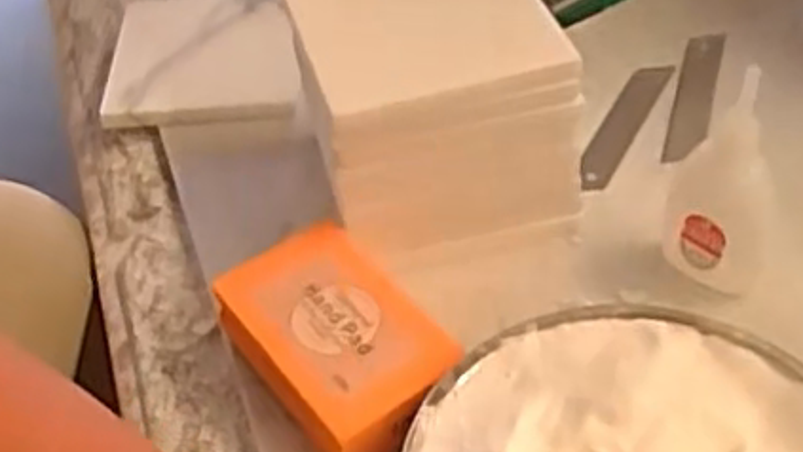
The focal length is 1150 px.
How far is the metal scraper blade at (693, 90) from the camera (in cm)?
56.4
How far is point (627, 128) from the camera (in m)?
0.552
